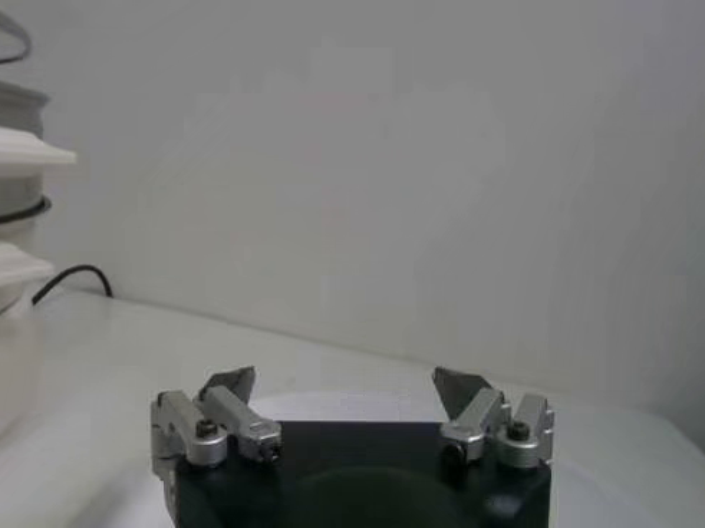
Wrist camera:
**i need the depth for pixel [233, 459]**
The depth is 14.1 centimeters.

**i need the depth for pixel [348, 263]**
The depth is 52.7 centimeters.

**i need the depth for pixel [299, 63]**
The depth is 49.2 centimeters.

**i need the depth for pixel [451, 230]**
The depth is 50.4 centimeters.

**i need the depth for pixel [622, 310]**
The depth is 49.7 centimeters.

**i need the depth for pixel [550, 382]**
The depth is 52.4 centimeters.

